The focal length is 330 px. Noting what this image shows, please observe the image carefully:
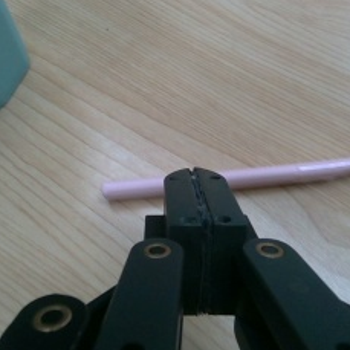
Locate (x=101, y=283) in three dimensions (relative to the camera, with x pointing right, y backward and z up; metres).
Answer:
(-0.031, -0.140, -0.046)

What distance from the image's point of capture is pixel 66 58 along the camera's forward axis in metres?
0.199

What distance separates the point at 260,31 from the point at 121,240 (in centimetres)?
14.4

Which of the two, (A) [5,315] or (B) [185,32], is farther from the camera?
(B) [185,32]

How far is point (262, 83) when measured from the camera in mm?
180

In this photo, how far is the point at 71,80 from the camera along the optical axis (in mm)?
191

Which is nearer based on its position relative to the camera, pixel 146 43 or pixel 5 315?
pixel 5 315

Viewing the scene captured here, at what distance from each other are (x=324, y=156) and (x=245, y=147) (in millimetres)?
37

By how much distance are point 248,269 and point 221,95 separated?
126 mm

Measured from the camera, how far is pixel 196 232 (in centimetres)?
7.6

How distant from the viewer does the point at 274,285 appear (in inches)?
2.39

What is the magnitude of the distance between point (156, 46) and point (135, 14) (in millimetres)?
33

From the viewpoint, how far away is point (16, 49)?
0.591 ft

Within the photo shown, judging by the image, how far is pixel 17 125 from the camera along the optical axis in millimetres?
180

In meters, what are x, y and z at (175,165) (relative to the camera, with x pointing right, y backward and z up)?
(0.000, -0.162, 0.004)

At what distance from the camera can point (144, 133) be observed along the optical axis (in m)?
0.171

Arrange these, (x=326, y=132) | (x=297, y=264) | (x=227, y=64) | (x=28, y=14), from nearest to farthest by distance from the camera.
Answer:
(x=297, y=264) < (x=326, y=132) < (x=227, y=64) < (x=28, y=14)

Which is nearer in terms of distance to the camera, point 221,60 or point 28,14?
point 221,60

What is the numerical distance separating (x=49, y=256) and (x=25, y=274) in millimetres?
13

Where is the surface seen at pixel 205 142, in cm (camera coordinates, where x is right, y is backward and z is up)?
(1.5, -16.6, 1.6)

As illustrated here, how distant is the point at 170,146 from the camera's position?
0.547 feet

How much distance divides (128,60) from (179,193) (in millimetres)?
129

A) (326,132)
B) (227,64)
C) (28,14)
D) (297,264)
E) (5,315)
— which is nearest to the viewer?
(297,264)
